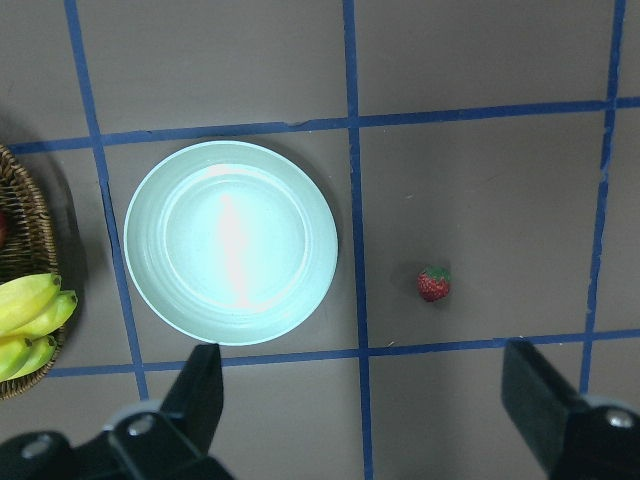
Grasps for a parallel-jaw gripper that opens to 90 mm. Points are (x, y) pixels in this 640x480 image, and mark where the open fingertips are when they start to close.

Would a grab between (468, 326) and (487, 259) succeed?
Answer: No

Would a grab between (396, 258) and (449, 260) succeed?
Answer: No

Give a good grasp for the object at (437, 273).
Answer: [[408, 295], [456, 266]]

